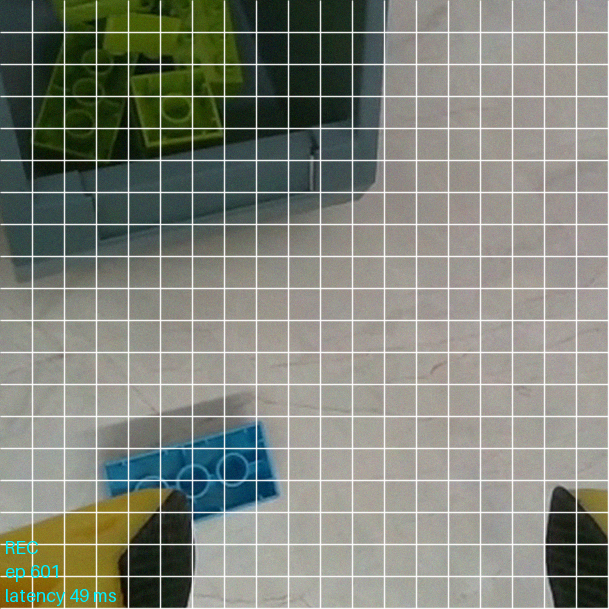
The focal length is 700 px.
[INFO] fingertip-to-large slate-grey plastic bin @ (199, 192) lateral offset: 2.6 in left
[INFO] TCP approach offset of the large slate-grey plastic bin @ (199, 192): 7.5 in
